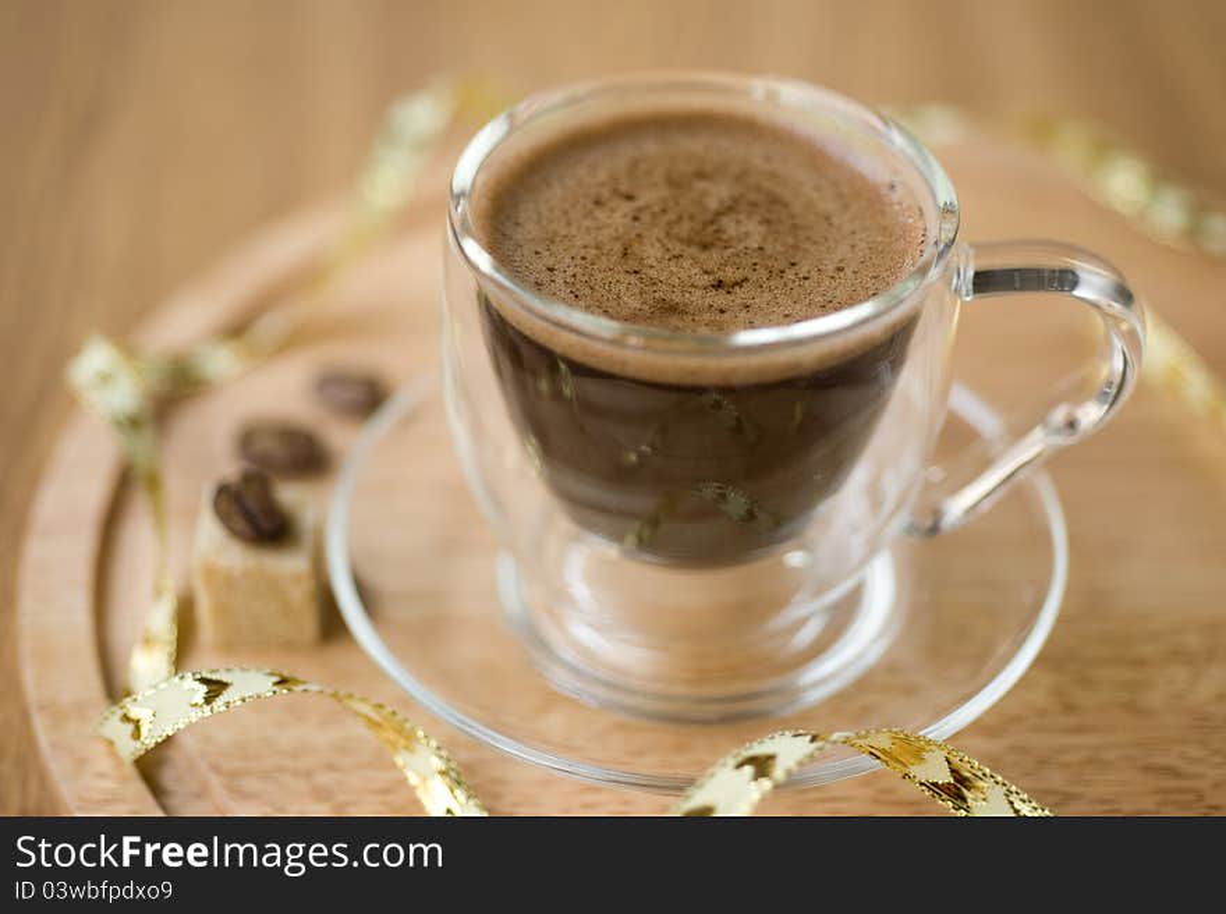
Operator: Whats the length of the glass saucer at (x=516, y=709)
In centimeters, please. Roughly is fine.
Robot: 9 cm
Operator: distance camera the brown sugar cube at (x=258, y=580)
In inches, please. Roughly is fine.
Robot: 12 in
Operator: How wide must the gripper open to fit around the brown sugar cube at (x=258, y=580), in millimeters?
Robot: 17 mm
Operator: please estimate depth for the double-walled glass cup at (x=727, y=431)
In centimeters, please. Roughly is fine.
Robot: 28 cm
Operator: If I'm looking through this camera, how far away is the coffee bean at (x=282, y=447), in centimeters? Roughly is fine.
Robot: 33 cm
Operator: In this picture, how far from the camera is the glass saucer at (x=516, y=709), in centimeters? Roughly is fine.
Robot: 29 cm
